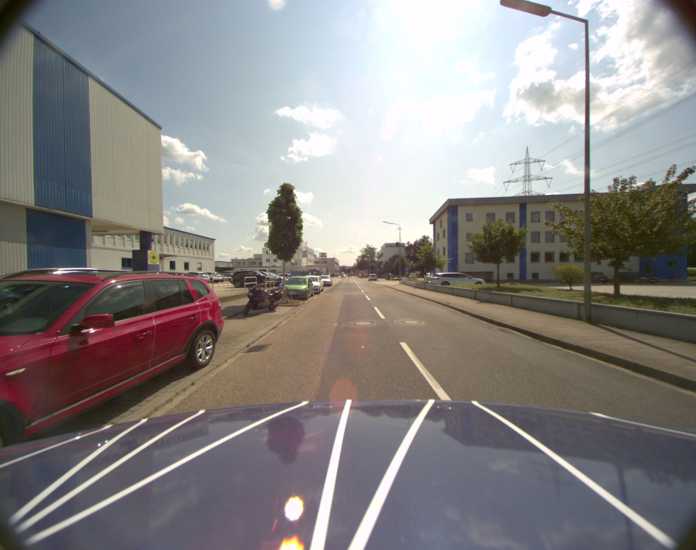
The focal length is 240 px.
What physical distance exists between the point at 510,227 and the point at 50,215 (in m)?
21.1

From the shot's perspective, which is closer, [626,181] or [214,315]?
[214,315]

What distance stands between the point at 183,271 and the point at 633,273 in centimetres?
6110

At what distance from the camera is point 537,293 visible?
8.88 meters

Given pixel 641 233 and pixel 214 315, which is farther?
pixel 641 233

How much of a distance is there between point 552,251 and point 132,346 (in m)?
55.0

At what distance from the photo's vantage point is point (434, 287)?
1879cm

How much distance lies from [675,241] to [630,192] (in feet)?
7.13

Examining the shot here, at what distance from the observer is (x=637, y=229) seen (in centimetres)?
809

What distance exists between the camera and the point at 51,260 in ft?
32.3

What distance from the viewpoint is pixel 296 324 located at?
28.0 feet

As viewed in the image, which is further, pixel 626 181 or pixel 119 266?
pixel 119 266

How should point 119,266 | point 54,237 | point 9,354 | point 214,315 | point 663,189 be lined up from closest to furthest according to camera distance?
point 9,354 → point 214,315 → point 663,189 → point 54,237 → point 119,266

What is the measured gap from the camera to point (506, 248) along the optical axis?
1314cm

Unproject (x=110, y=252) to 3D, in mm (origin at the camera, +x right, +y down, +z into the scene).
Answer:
(-25064, -2603, 25659)

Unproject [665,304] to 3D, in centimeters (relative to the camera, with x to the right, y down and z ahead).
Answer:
(666, 57, 515)

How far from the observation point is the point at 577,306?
723 centimetres

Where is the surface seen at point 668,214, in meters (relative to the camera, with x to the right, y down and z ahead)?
(9.62, -1.90, 7.37)

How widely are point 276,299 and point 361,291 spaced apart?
8276 millimetres

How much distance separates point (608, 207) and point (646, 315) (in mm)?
4977

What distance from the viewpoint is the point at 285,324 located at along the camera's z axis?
8.78 meters

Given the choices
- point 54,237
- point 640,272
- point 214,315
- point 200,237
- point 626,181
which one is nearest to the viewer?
point 214,315

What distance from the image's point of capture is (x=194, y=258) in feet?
128
